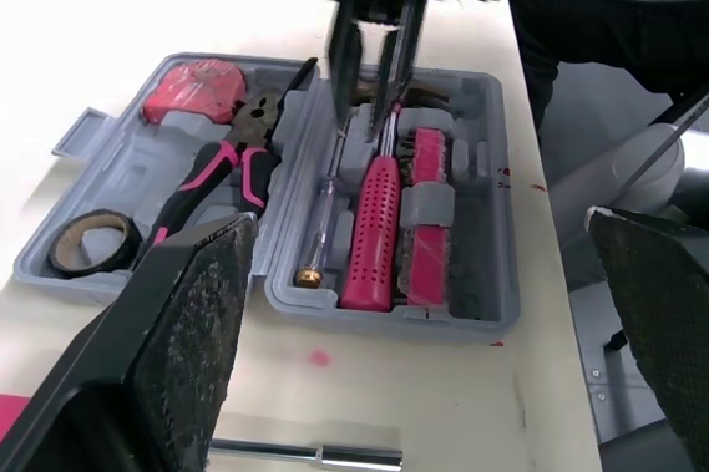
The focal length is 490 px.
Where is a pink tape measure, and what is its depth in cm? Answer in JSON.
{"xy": [193, 89], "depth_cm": 32.8}
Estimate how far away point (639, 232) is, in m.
0.085
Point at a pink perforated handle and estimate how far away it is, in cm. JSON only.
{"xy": [375, 229], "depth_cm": 24.8}
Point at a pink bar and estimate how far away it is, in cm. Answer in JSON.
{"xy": [429, 265], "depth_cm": 23.9}
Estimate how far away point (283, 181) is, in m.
0.270
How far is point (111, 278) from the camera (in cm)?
23.4
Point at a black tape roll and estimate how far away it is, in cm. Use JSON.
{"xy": [95, 243], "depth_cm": 24.5}
